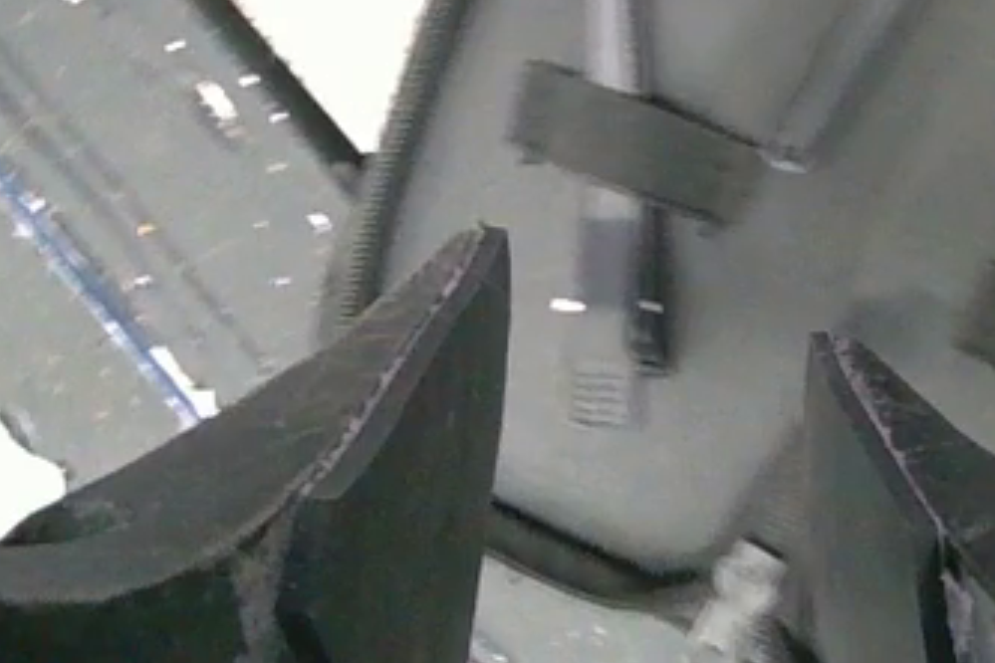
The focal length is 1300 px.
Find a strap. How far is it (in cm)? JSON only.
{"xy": [614, 135], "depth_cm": 23.6}
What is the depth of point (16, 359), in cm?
27.6
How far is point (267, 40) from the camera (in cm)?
24.8
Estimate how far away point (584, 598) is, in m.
0.26
